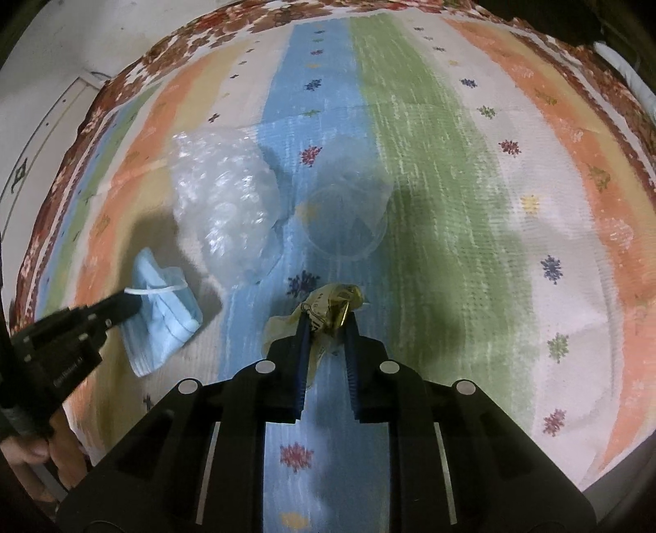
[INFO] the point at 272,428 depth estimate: 13.6 centimeters
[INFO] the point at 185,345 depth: 17.2 centimeters
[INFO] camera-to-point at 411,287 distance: 15.5 centimeters
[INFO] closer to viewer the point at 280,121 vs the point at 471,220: the point at 471,220
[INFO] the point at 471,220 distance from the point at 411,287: 6.9 centimeters
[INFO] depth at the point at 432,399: 6.7 centimeters
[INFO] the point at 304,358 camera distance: 8.9 centimeters
